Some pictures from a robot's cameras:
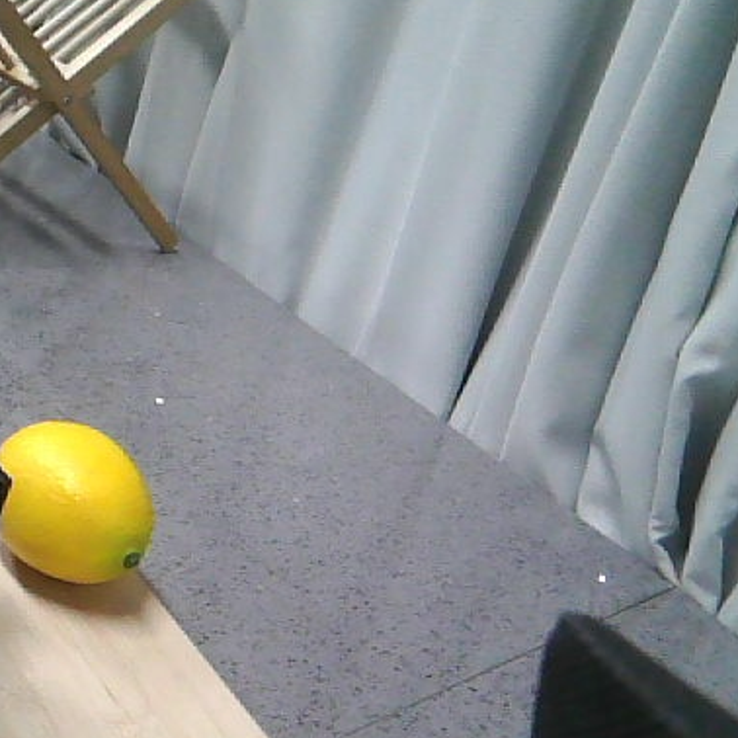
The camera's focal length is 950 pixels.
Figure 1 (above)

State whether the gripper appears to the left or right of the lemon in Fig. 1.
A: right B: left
A
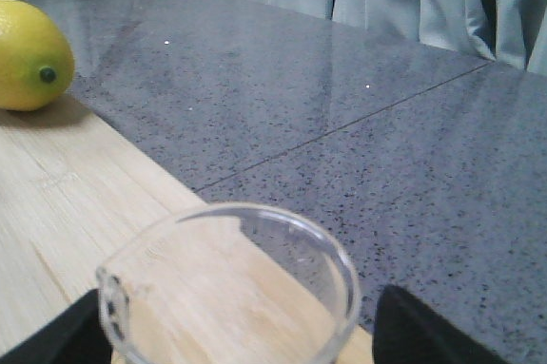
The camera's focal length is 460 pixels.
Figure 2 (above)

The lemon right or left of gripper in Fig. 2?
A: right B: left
B
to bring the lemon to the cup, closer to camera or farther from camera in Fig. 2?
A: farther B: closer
B
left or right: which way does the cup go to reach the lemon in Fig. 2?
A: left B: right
A
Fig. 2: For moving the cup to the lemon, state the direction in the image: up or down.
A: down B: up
B
